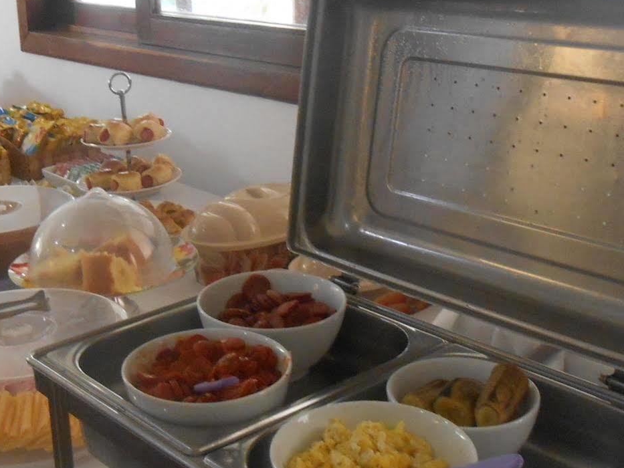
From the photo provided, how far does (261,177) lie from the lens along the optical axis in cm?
164

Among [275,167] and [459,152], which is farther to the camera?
[275,167]

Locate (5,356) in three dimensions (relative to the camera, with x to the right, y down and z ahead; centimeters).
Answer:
(-31, 12, 93)

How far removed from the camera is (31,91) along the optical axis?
85.4 inches

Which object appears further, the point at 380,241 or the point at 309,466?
the point at 380,241

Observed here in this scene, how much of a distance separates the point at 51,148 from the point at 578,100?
3.74 feet

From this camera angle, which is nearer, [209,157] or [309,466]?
[309,466]

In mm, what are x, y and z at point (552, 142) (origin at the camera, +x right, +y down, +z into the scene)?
(184, -71, 764)

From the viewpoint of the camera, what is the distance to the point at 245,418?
26.7 inches

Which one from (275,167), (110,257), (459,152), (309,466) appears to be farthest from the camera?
(275,167)

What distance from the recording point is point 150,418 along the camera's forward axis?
2.09ft

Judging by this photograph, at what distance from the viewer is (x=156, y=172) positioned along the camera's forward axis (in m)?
1.55

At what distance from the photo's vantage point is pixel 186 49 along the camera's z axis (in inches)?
69.5

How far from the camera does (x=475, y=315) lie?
76 cm

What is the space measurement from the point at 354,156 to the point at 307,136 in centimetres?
5

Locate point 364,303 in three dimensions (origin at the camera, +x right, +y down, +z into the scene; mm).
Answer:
(45, 61, 841)

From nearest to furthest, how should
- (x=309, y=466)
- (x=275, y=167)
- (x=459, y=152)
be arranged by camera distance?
(x=309, y=466)
(x=459, y=152)
(x=275, y=167)

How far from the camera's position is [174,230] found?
52.8 inches

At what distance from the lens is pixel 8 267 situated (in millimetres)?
1227

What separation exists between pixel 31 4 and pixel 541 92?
1579 millimetres

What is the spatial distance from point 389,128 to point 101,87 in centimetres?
121

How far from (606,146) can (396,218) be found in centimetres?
20

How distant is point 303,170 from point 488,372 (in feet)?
0.83
